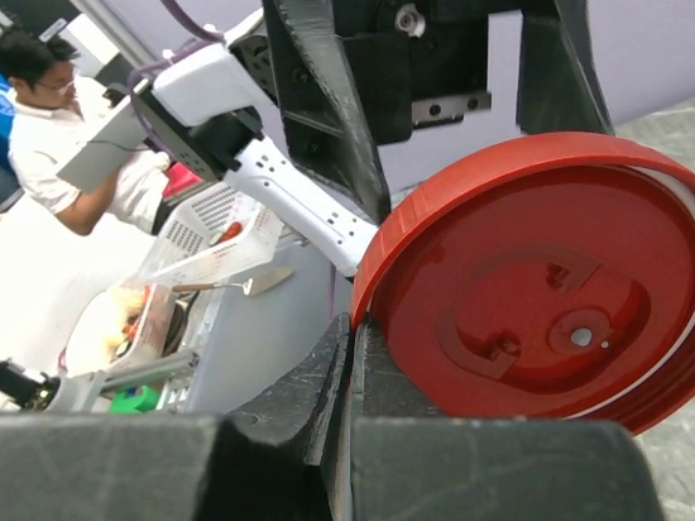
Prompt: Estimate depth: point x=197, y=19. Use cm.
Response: 73.6

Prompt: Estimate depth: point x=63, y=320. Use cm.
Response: 168.9

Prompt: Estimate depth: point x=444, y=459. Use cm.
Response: 3.2

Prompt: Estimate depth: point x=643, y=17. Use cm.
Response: 64.7

